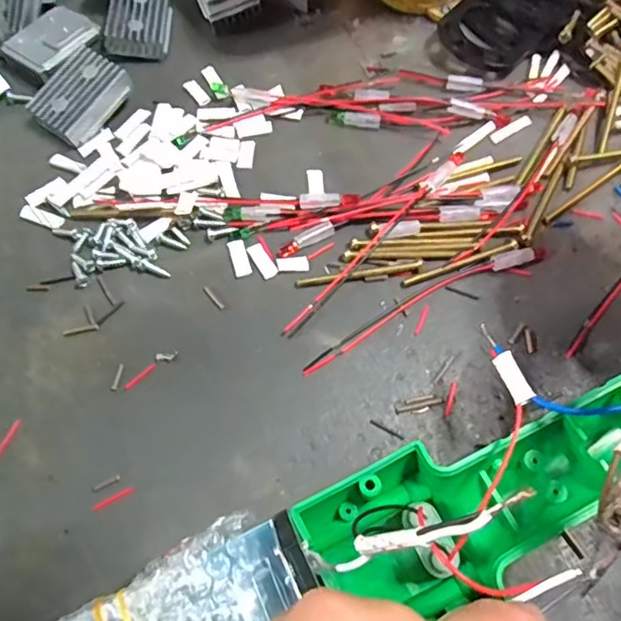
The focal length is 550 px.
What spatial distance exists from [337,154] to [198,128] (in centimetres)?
7.3

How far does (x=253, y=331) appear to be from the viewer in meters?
0.237

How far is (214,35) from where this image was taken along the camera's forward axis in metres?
0.323

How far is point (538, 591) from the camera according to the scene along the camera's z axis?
5.89 inches

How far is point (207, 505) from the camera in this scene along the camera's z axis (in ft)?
0.681

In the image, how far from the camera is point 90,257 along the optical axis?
25.1 cm

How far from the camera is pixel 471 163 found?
27.1cm

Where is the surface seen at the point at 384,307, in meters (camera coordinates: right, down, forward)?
(0.032, -0.001, 0.243)

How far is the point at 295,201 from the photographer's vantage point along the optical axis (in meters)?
0.264

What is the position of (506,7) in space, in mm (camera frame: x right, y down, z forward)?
(110, -170, 311)

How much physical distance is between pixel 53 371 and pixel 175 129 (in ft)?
0.445

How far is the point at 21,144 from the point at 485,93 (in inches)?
9.58

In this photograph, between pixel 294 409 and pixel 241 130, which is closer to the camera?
pixel 294 409

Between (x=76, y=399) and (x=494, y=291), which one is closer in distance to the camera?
(x=76, y=399)

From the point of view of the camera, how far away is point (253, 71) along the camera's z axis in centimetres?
30.6

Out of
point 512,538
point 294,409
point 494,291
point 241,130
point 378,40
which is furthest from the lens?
point 378,40

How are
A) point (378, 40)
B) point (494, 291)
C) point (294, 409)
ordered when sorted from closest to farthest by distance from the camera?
point (294, 409), point (494, 291), point (378, 40)

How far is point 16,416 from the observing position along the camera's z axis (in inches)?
8.66

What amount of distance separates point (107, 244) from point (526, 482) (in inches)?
7.88

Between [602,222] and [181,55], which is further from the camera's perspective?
[181,55]

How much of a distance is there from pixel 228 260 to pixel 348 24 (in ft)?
0.562

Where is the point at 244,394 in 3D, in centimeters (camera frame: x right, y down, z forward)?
(-2.7, 3.4, 22.6)

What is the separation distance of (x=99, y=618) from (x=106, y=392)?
8.6 cm
